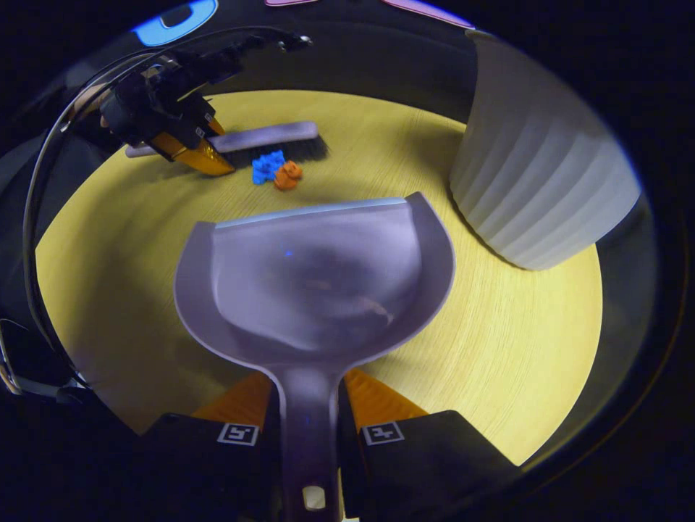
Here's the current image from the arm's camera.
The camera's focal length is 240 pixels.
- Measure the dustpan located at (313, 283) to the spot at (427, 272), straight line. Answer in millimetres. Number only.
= 87
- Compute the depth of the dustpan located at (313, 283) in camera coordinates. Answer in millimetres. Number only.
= 175
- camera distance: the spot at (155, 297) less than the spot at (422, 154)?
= yes
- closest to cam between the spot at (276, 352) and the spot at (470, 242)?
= spot at (276, 352)
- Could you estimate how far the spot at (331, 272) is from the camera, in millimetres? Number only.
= 177
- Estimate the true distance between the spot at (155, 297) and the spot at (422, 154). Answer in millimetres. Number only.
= 378
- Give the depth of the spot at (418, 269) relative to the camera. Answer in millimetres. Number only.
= 175
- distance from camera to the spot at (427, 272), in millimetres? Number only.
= 166
